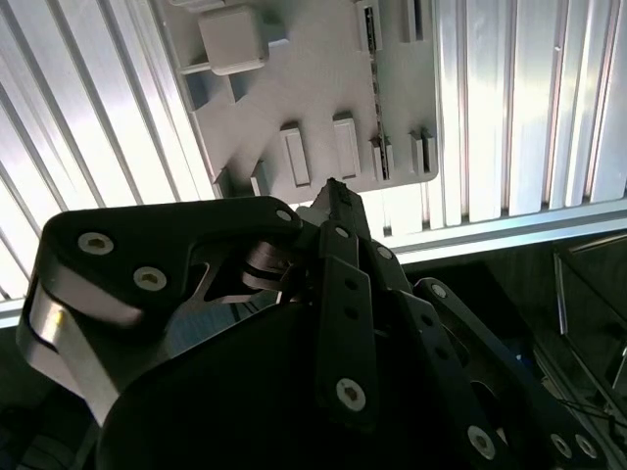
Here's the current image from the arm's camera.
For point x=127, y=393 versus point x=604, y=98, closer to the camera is point x=127, y=393.
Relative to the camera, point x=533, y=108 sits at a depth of 339 mm.
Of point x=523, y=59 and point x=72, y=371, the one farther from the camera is point x=523, y=59.
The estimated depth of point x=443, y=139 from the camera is 354 mm.
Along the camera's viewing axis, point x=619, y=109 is 338 mm out.
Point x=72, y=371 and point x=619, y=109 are 434 mm apart.
